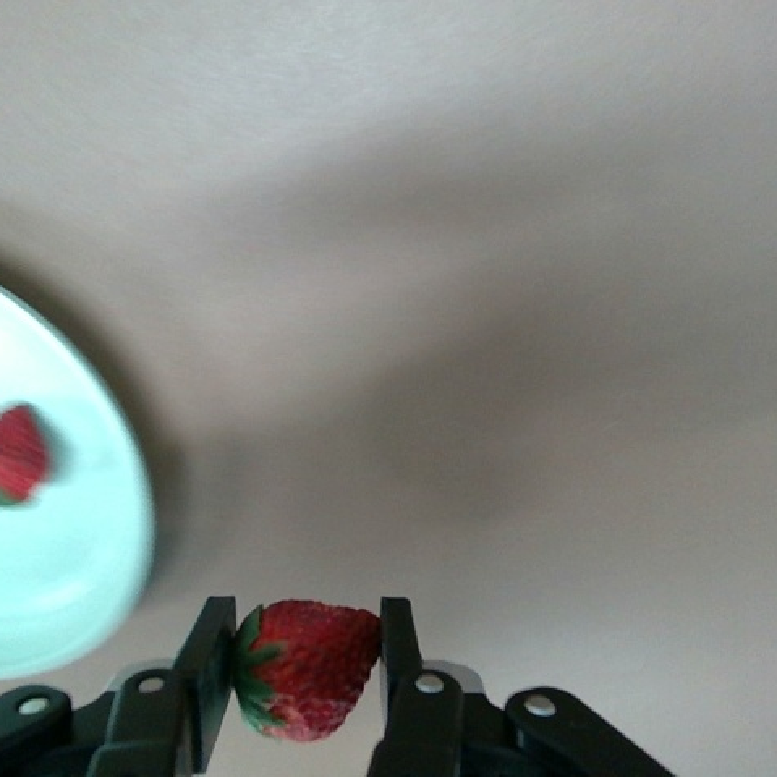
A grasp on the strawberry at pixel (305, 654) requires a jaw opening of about 32 mm.
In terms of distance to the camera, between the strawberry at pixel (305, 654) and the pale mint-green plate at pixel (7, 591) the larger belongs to the pale mint-green plate.
